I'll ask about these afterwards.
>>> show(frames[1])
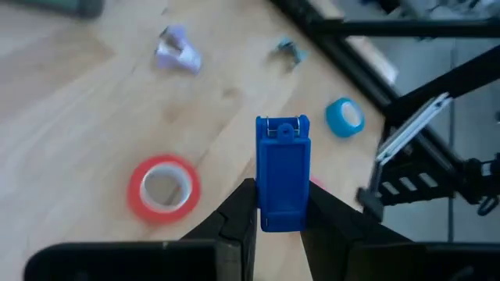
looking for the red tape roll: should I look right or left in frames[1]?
left
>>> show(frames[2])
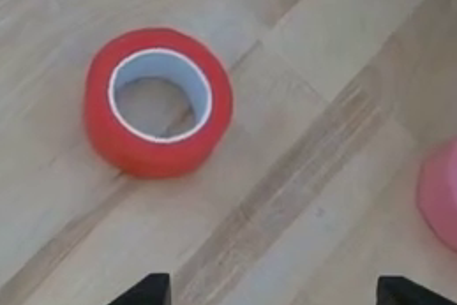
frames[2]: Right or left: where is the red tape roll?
left
